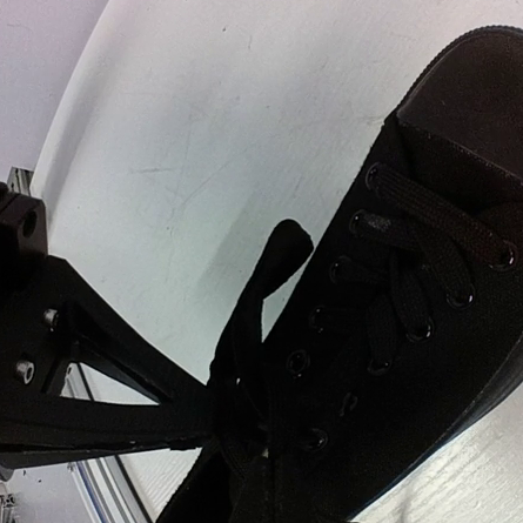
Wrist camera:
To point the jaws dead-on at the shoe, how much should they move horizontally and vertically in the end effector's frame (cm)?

4.5 centimeters to the right; 3.5 centimeters up

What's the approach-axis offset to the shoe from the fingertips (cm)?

approximately 3.3 centimeters

